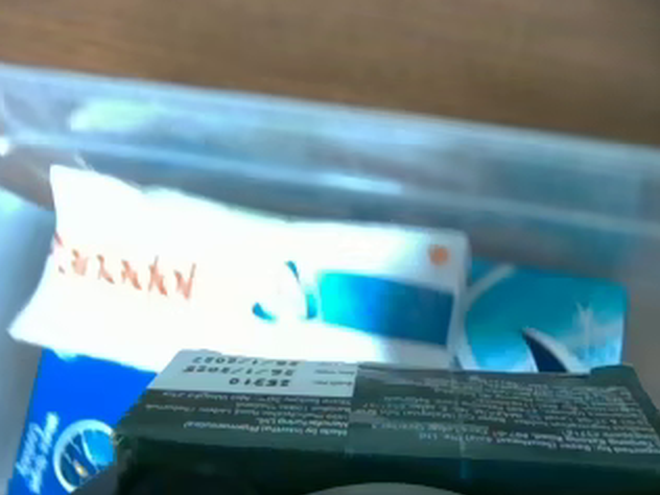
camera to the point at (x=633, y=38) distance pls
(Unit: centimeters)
23.6 cm

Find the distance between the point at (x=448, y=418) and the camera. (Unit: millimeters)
80 mm

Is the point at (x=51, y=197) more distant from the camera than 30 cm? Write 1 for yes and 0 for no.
0

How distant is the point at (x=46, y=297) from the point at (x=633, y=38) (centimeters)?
21.2 cm

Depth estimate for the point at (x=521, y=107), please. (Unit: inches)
9.4 in

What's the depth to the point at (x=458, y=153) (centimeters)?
21.8 cm

